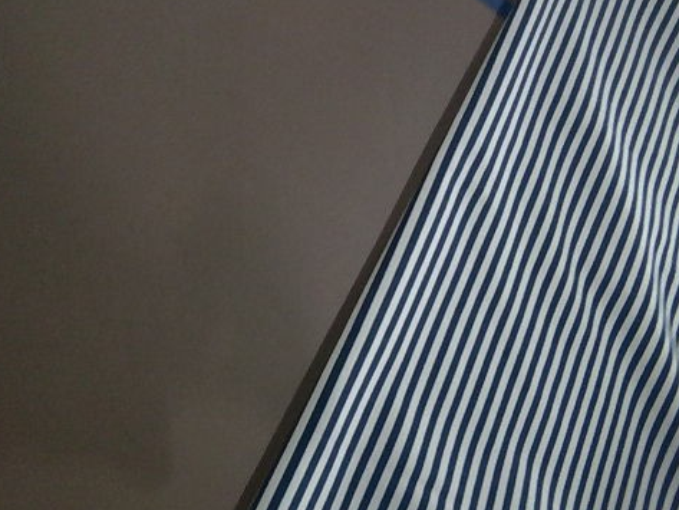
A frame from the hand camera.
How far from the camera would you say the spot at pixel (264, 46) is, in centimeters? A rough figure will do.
around 25 cm

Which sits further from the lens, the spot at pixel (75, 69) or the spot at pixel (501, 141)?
the spot at pixel (501, 141)

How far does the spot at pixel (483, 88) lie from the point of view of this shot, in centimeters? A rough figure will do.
around 28 cm

